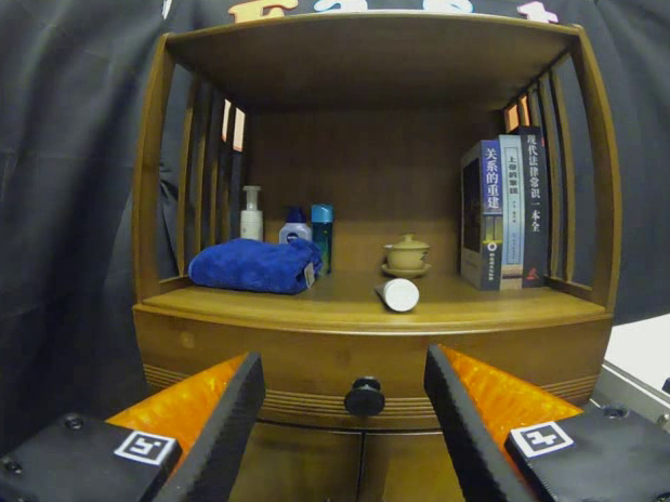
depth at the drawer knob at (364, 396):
299 millimetres.
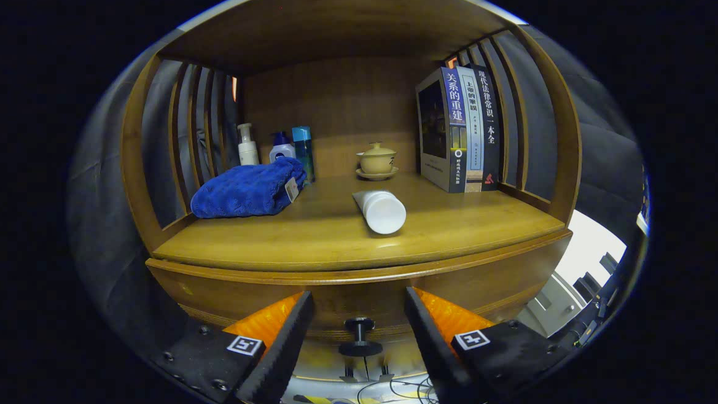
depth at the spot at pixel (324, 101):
436 millimetres.
